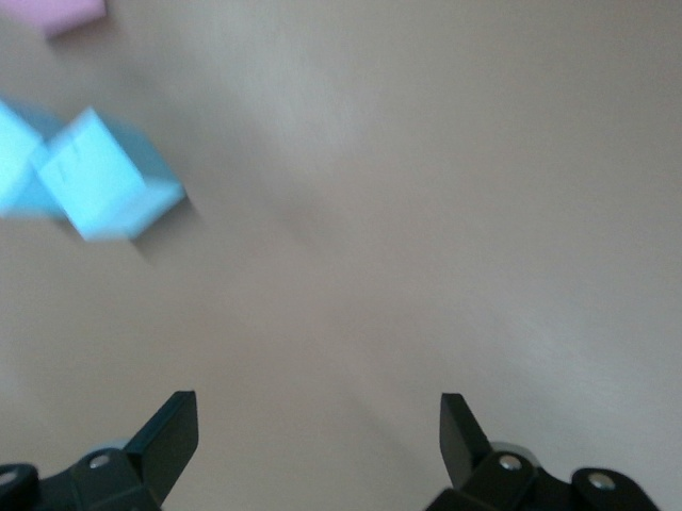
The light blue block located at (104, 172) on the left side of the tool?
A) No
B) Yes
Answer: B)
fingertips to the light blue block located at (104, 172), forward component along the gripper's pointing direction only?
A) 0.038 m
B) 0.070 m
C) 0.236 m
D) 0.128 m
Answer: D)
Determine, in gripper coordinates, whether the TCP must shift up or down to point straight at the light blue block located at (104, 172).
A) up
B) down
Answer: A)
